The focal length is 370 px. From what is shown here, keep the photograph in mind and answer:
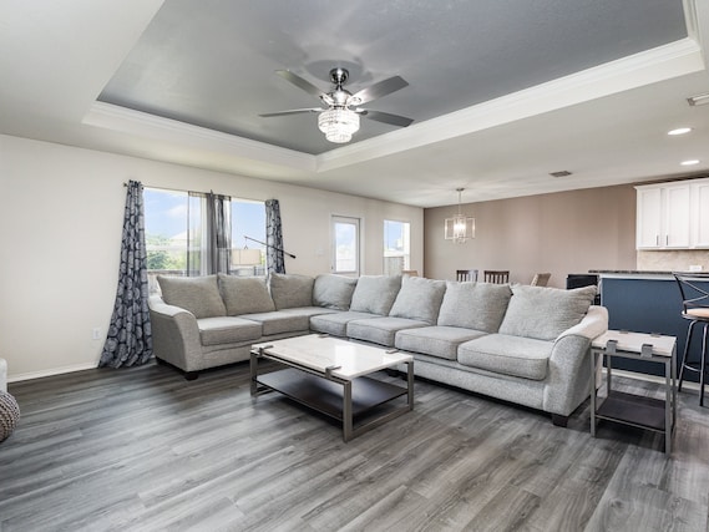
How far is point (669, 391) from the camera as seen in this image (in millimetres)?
2283

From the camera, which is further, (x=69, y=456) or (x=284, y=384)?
(x=284, y=384)

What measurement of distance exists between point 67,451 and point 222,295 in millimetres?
2481

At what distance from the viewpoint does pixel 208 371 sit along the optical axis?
394 cm

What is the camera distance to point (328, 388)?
120 inches

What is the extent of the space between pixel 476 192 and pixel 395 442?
553 cm

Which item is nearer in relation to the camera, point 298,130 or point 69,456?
point 69,456

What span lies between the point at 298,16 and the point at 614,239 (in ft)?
21.0

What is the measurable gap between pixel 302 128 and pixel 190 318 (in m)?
2.34

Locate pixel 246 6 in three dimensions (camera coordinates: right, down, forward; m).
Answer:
(-0.63, -1.50, 2.14)

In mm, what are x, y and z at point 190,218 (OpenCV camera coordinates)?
(-2186, -629, 4899)

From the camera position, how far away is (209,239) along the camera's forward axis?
4.97 m

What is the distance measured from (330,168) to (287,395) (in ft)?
10.6

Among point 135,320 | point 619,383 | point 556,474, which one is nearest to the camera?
point 556,474

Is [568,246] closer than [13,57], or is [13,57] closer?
[13,57]

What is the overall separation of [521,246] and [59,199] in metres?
7.42

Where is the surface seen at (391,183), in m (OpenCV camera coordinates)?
(0.60, -1.33, 6.02)

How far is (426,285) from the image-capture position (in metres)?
4.33

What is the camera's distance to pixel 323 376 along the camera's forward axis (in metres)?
2.64

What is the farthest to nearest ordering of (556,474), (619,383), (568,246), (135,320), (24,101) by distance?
(568,246) → (135,320) → (619,383) → (24,101) → (556,474)

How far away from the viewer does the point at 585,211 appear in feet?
22.0

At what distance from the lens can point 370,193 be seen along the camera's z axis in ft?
22.8

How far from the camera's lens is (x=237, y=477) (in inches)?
80.3
